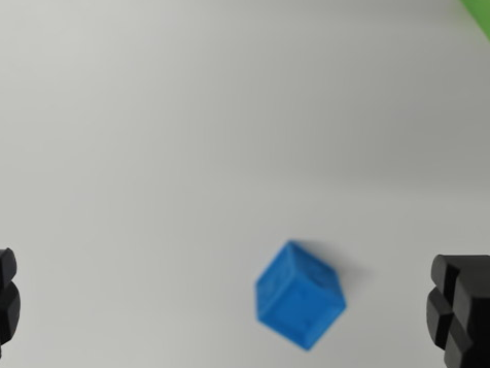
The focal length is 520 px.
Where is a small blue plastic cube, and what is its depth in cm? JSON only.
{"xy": [301, 299], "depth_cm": 42.7}
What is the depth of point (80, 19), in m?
0.413
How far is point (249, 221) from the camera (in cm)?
46.1
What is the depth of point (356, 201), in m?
0.455
